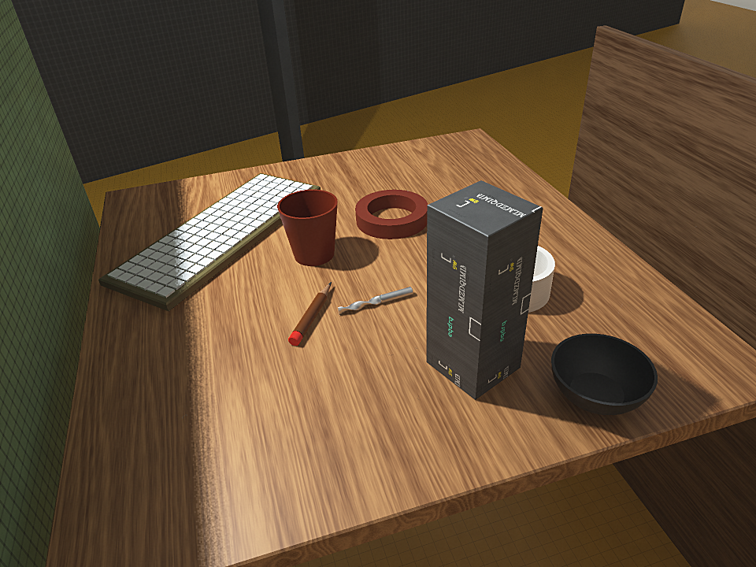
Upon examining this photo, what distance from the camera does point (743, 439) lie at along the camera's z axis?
1.014m

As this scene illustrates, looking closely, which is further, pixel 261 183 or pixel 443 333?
pixel 261 183

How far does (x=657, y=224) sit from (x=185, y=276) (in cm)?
87.1

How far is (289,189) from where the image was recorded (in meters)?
0.971

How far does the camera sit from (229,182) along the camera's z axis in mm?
1042

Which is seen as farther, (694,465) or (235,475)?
(694,465)

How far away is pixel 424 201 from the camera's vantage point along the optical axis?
2.958ft

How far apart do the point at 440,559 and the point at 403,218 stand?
0.823m

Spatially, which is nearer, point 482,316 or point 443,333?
point 482,316

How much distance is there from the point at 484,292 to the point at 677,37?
498.4cm

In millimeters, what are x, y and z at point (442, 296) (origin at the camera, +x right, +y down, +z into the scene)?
(64, 13, 571)

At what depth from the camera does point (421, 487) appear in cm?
52.2

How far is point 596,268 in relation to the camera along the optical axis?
2.551ft

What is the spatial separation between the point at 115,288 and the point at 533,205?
0.568m

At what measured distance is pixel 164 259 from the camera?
815mm

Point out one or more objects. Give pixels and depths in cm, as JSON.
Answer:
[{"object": "bowl", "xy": [603, 373], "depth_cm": 61.6}, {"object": "cup", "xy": [312, 231], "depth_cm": 77.0}]

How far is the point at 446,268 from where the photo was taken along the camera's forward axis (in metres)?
0.546

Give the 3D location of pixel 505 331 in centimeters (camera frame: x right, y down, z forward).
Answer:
(12.8, 4.9, 57.7)
